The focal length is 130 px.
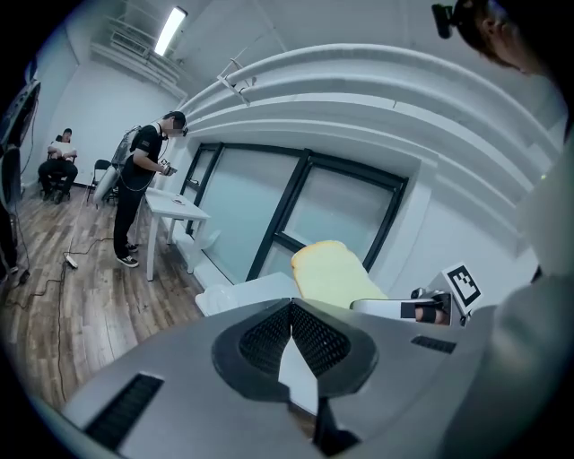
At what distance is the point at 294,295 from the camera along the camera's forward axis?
69.0 centimetres

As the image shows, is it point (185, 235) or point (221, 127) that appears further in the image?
point (185, 235)

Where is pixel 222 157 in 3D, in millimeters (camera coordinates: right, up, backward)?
(-1079, 1201, -1932)

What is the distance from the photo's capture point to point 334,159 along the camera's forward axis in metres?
1.085

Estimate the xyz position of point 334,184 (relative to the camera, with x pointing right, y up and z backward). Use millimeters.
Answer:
(396, 407, -1122)

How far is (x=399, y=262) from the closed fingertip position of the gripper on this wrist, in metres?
0.772

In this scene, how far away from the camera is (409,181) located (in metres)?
0.752

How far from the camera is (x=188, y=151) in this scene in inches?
85.88

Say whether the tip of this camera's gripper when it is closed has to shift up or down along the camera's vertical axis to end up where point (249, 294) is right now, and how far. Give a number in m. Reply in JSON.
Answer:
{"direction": "down", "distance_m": 0.226}

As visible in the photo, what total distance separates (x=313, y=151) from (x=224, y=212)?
1345mm

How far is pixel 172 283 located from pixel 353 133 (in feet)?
6.828

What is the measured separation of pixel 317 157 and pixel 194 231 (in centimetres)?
226.2

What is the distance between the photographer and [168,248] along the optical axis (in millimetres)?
1529

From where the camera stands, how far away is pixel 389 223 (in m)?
0.844

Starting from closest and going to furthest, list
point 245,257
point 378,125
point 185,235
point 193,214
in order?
point 378,125 → point 193,214 → point 245,257 → point 185,235

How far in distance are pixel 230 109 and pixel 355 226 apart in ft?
6.457

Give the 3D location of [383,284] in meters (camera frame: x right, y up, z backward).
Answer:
(0.515, -0.296, -0.623)

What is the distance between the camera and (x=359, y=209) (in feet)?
3.331

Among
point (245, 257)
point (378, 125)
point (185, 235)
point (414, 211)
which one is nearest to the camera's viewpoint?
point (414, 211)

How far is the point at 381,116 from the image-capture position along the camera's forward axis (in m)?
0.648

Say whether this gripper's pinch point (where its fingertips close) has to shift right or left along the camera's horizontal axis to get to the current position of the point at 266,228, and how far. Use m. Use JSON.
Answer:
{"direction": "left", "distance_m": 0.238}

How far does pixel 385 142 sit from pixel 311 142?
586mm

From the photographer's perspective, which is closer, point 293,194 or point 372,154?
point 372,154

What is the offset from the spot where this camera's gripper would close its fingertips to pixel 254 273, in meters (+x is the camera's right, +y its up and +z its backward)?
(-0.364, -0.393, -1.225)

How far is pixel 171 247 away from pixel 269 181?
1686 mm

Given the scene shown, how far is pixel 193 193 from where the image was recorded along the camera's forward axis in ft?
7.382

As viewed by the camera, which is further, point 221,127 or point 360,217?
point 221,127
